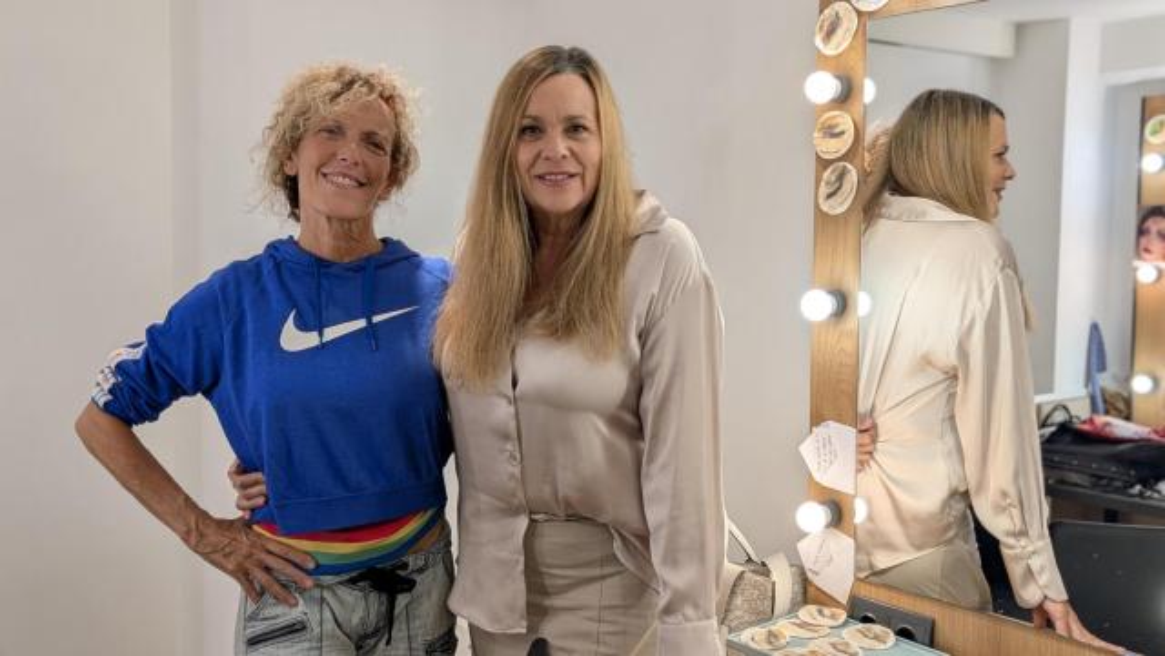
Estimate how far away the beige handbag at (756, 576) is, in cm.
174.4
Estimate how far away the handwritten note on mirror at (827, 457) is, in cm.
173.3
